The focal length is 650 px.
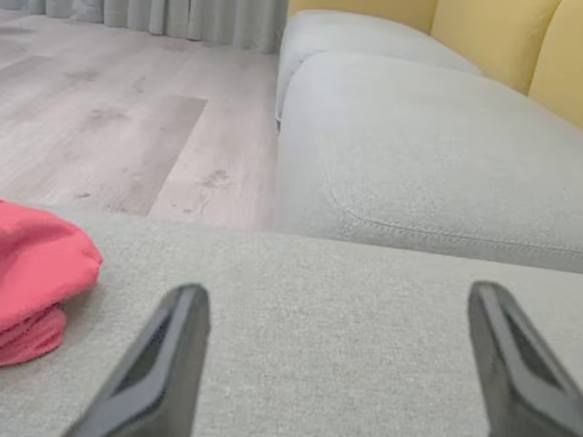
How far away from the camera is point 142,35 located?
3.61 meters

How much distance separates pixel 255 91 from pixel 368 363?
8.168 feet

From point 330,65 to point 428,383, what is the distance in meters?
1.16

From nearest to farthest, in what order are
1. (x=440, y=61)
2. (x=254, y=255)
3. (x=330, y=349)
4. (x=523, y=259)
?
(x=330, y=349) < (x=254, y=255) < (x=523, y=259) < (x=440, y=61)

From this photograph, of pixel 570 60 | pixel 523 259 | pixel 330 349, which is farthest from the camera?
pixel 570 60

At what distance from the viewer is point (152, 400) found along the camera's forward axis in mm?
81

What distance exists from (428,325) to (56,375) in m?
0.20

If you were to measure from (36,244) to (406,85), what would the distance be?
1.01 m

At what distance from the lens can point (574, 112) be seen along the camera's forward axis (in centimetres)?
140.2

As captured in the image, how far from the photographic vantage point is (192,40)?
3.76 meters

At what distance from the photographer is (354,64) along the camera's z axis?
1416mm

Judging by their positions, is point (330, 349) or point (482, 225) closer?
point (330, 349)

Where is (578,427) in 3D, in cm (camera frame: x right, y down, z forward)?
(3.3, 2.4, 7.2)

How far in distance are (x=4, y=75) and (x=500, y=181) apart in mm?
2067

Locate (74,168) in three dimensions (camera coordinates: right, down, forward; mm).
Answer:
(-517, -118, 1606)

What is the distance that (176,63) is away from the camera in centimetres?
306.1

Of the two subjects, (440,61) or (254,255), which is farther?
(440,61)

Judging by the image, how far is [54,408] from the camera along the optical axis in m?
0.27

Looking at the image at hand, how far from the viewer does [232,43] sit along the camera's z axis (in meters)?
3.77

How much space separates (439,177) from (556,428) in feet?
2.27

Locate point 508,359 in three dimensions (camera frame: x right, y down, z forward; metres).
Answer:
(0.029, 0.019, 0.084)

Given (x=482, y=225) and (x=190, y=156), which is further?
(x=190, y=156)

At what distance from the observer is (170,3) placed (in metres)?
3.69
